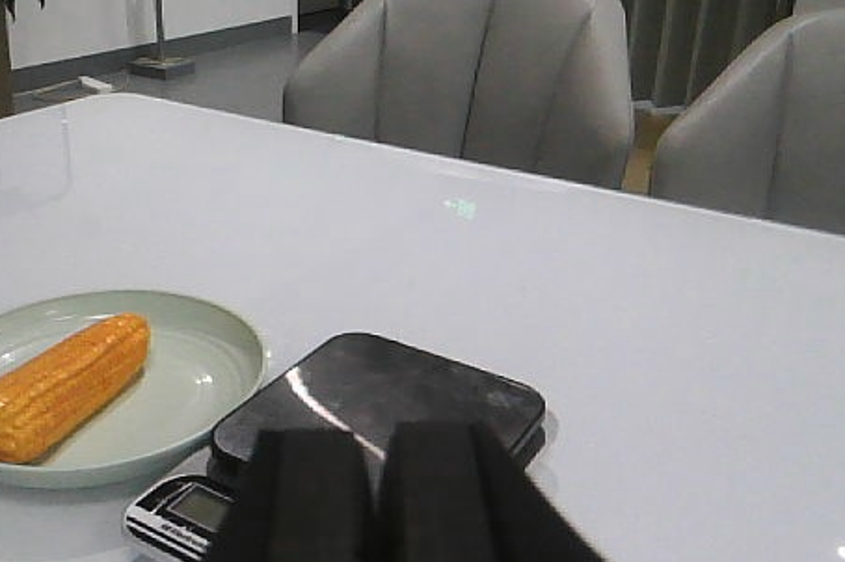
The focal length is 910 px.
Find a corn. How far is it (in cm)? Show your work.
Location: (43, 399)
Edge pixels: (36, 356), (84, 420)
Size in pixels = √((84 - 36)² + (420 - 356)²) = 80 px
Actual size ≈ 4.4 cm
Depth = focal length × actual size / size in pixels = 910 × 4.4 / 80 = 50.1 cm
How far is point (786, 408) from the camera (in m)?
0.56
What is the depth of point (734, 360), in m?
0.61
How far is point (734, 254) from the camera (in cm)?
77.2
